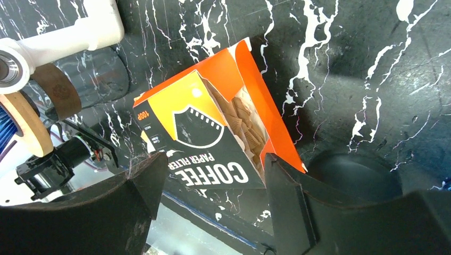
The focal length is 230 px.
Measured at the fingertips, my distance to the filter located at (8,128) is 239 mm.
